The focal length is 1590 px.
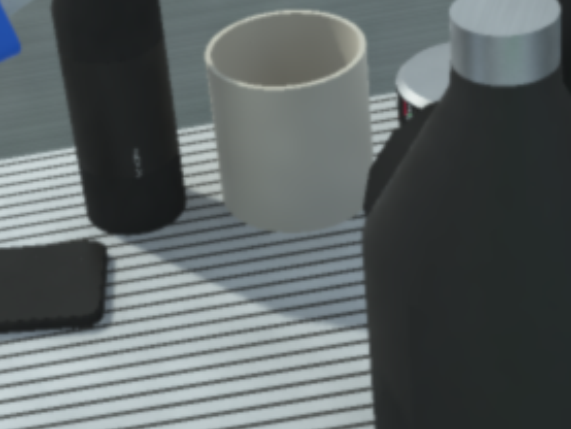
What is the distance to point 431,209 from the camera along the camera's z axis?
0.473 m

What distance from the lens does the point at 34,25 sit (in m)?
1.271

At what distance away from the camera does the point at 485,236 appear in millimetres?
465

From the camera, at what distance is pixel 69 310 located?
2.792ft
